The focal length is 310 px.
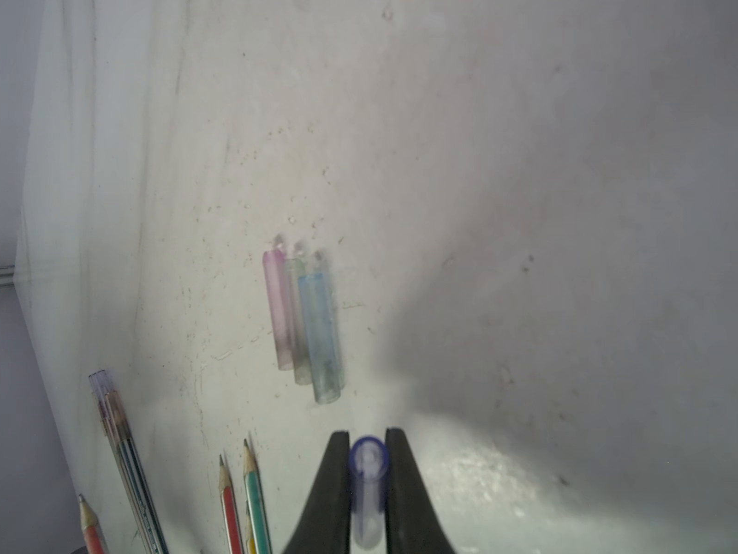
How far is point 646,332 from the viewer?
7.0cm

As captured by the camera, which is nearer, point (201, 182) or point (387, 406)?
point (387, 406)

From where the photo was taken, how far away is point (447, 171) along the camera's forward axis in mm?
88

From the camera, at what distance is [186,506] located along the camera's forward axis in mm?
248

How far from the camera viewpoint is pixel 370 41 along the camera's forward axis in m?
0.10

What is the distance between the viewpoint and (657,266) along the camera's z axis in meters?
0.07

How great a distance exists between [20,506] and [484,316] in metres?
0.88

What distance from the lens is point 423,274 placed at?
0.322ft

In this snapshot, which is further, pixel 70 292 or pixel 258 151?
pixel 70 292

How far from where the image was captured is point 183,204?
0.576 ft

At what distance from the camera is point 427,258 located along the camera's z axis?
9.6cm

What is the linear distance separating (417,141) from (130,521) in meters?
0.51

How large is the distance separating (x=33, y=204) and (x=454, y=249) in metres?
0.56

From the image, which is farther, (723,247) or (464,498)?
(464,498)

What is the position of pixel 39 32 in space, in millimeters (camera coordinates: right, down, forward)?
(-305, -211, 277)

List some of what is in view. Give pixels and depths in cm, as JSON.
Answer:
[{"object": "translucent blue cover", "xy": [368, 484], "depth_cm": 7.6}]

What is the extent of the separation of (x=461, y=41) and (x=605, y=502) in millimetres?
116

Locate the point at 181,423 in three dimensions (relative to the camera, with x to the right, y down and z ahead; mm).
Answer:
(-138, 100, 228)
